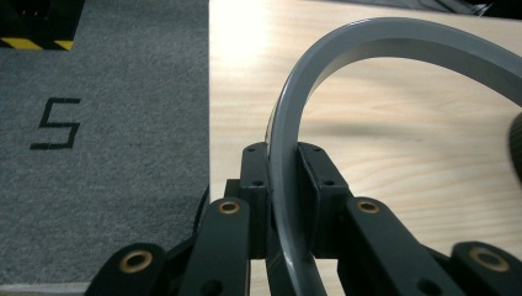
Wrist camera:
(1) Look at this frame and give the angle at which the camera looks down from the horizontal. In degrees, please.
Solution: 61
